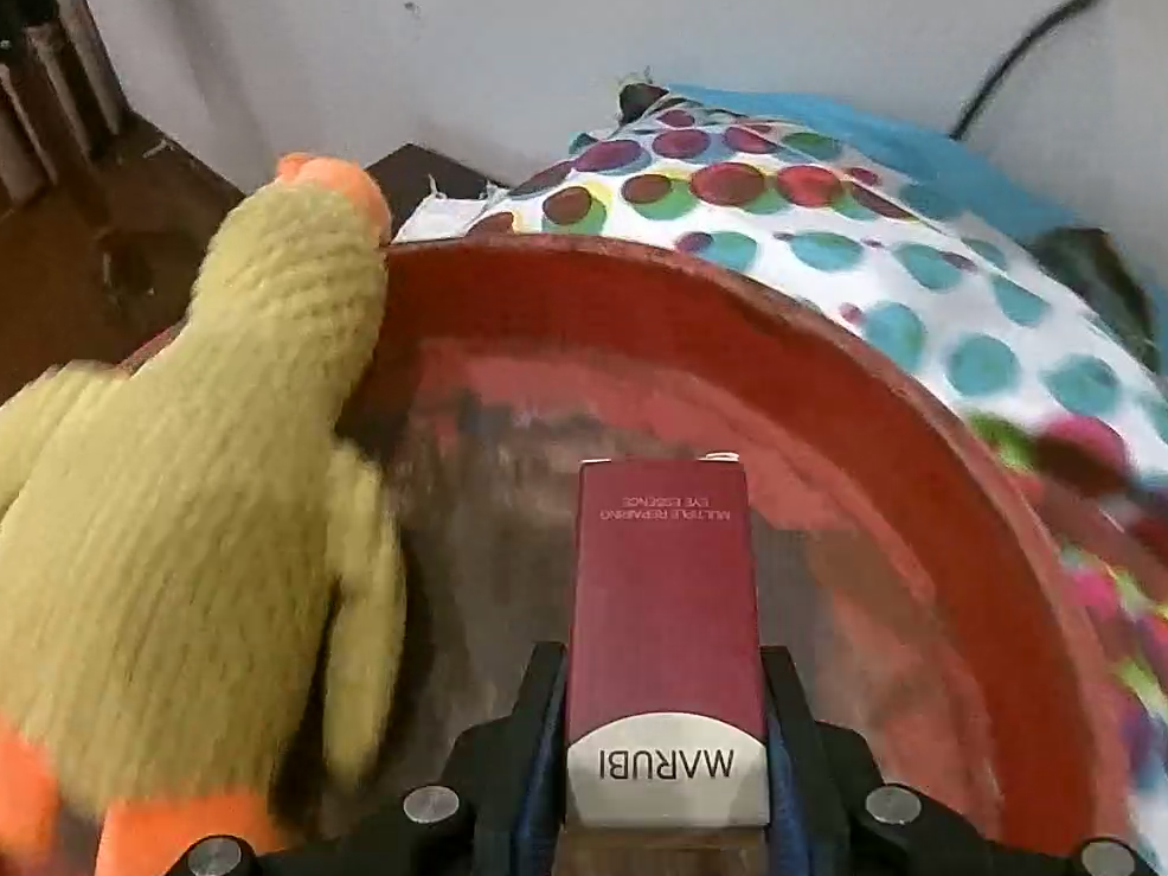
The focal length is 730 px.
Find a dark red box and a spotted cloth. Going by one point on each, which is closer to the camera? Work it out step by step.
Dark red box: pixel (665, 624), depth ≈ 10.7 cm
Spotted cloth: pixel (996, 363), depth ≈ 20.9 cm
Comparison: 10.7 < 20.9
Closer: dark red box
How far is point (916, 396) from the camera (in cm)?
17.4
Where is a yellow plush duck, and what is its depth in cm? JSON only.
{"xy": [191, 531], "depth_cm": 13.2}
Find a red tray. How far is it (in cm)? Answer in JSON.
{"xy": [900, 434], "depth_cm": 17.5}
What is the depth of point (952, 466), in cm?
16.3
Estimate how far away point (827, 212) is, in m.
0.232
